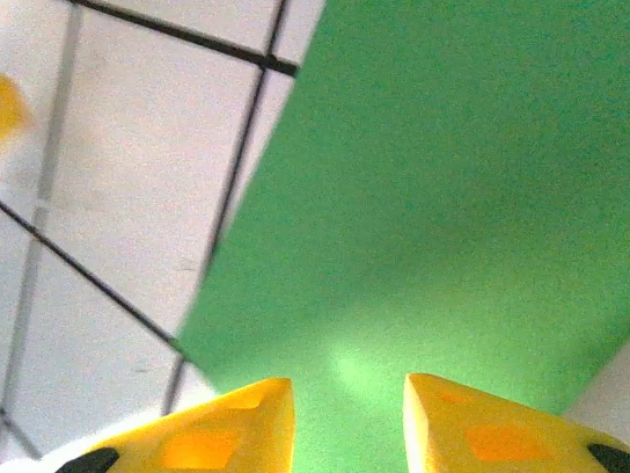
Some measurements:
the green paper at (476,145) z-depth	4.0 inches
estimated depth of the spot at (508,48)	3.8 inches
depth order the spot at (165,260) vs the spot at (414,36) - farther	the spot at (165,260)
viewer distance to the spot at (540,12)	3.7 inches
measured depth of the spot at (392,66)	4.4 inches
the spot at (351,247) distance to camera	4.8 inches
